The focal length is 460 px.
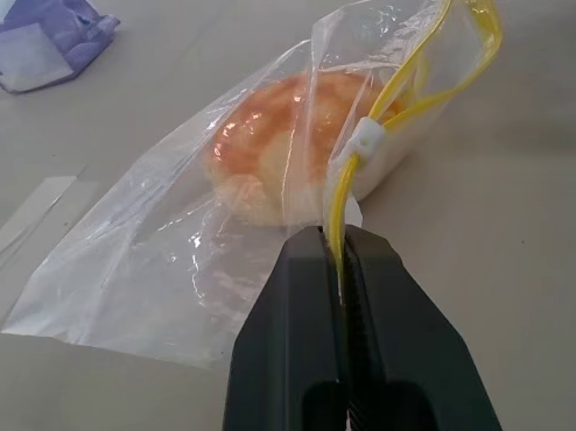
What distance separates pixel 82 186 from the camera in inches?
11.16

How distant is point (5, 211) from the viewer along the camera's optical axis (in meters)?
0.293

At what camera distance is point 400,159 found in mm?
206

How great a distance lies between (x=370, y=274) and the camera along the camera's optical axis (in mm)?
75

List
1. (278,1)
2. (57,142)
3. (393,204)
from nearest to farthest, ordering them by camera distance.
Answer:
(393,204), (57,142), (278,1)

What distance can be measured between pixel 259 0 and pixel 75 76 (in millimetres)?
193

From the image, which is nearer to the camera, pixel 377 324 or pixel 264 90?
pixel 377 324

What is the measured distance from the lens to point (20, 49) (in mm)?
424

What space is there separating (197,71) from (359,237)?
1.010 ft

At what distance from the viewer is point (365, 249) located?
81 millimetres

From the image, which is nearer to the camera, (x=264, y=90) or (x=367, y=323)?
(x=367, y=323)

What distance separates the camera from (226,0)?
0.476 meters

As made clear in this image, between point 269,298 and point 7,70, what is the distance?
487mm

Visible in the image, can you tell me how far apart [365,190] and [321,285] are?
120 millimetres

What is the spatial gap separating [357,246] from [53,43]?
435 millimetres

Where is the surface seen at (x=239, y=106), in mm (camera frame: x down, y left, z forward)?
(-50, 22, 210)

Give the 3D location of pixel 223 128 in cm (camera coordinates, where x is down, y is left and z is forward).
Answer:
(-3.9, 2.9, 20.7)

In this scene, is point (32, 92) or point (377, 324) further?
point (32, 92)

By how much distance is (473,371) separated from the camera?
6.2 cm

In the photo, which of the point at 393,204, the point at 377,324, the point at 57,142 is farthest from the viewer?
the point at 57,142

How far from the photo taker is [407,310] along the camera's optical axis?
0.226 feet

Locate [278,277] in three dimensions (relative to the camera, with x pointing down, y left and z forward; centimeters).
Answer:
(1.0, 0.2, 7.6)

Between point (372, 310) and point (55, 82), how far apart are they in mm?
471
